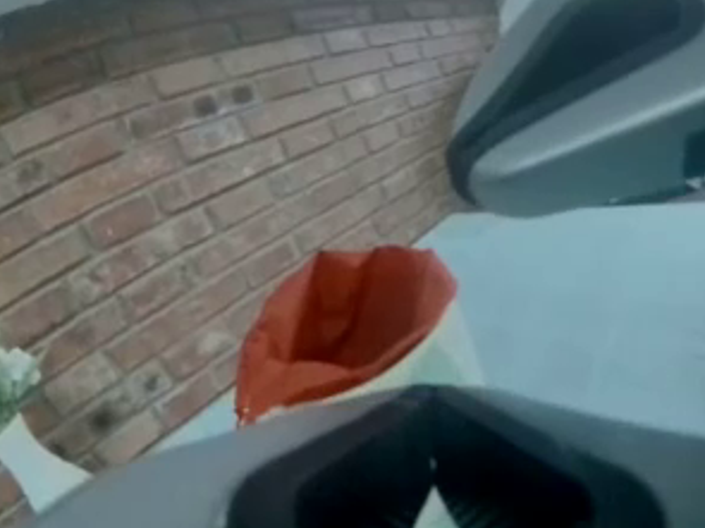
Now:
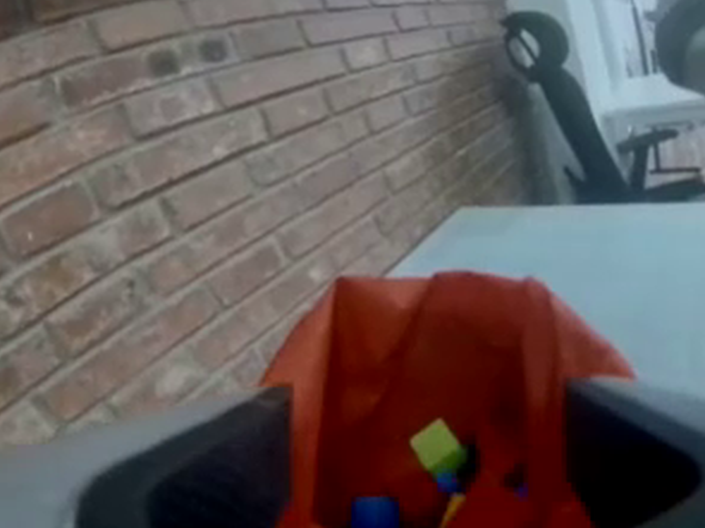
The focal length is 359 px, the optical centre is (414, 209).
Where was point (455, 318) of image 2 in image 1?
[387, 275]
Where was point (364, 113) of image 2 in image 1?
[363, 137]
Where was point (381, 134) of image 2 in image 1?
[378, 154]
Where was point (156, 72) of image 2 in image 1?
[200, 113]
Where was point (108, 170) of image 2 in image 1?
[167, 186]
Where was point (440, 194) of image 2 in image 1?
[432, 203]
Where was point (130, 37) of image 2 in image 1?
[179, 87]
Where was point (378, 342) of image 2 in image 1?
[342, 291]
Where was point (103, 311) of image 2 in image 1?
[162, 288]
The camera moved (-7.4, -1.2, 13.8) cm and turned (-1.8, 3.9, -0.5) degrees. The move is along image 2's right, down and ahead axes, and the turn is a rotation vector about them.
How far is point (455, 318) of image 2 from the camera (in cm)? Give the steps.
Match in image 1: (387, 275)
Lens distortion: small
With the camera's turn undone = (387, 275) rotated by (1.8, -3.9, 0.5) degrees = (362, 264)
Parallax in x = 362 − 455 = -93 px
Pixels from centre = 362 − 414 = -52 px
Depth = (focal length × move right − pixels from centre × move ahead) ÷ parallax = (359 × (-7.4) − (-52) × 13.8) ÷ (-93) = (-2656.6 − (-717.6)) ÷ (-93) = -1939 ÷ (-93) = 20.8 cm
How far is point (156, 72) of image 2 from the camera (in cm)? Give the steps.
Match in image 1: (200, 113)
Lens distortion: too large to triangulate
Estimated depth ≈ 37.6 cm
